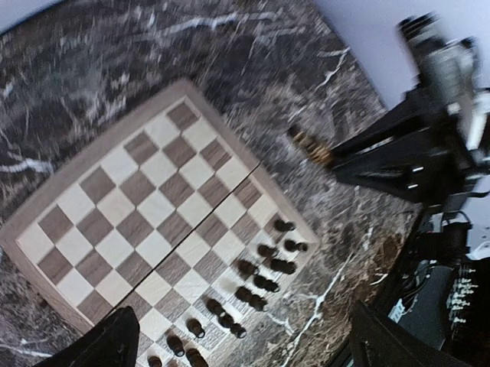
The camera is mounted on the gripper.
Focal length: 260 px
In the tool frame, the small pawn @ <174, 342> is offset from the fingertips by 2.9 inches left, 6.7 inches down and 3.6 inches forward.
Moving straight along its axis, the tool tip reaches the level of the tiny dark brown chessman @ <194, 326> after 4.2 inches.
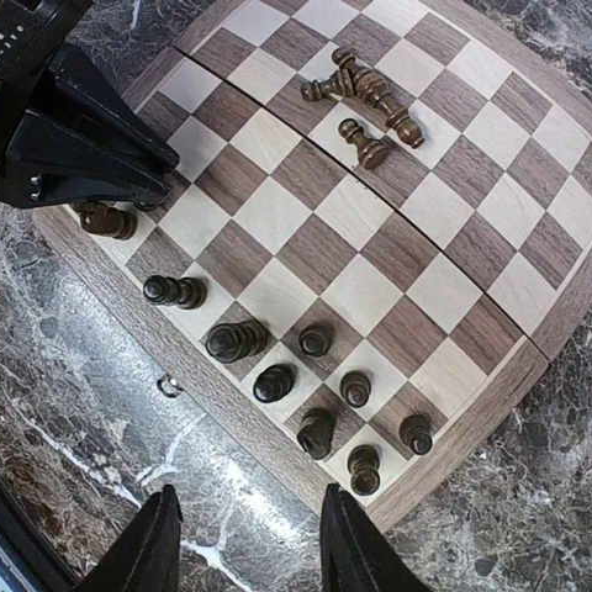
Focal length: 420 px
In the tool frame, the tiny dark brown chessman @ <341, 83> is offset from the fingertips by 1.8 inches right, 4.0 inches up and 6.4 inches forward.
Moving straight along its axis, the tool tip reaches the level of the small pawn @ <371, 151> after 5.7 inches.
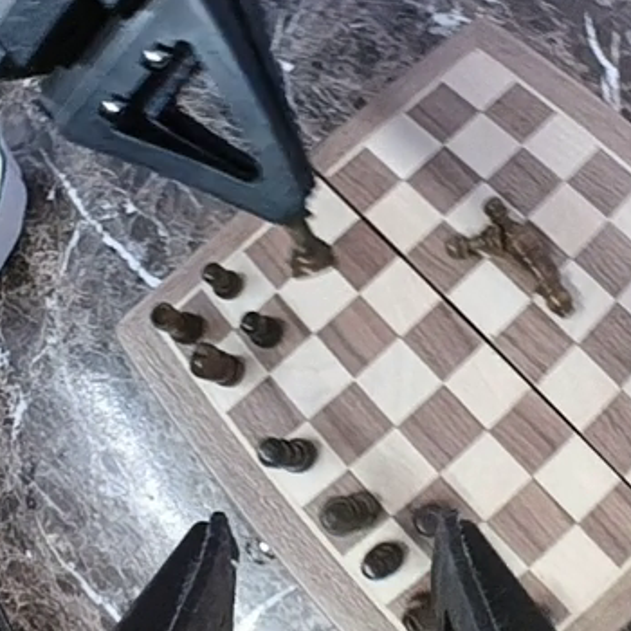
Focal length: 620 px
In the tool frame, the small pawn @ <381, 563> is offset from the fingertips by 0.8 inches right, 5.8 inches down and 3.8 inches forward.
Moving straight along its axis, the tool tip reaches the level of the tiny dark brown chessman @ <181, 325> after 7.5 inches.
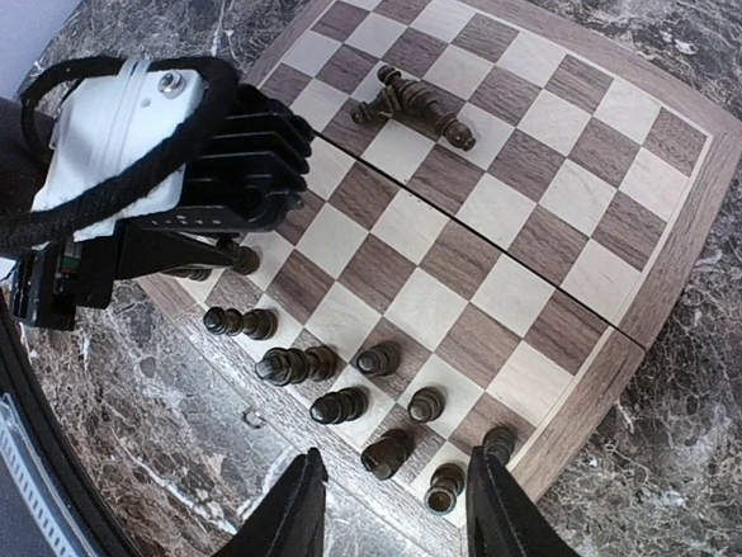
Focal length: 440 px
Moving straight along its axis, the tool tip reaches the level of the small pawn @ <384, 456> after 2.0 inches.
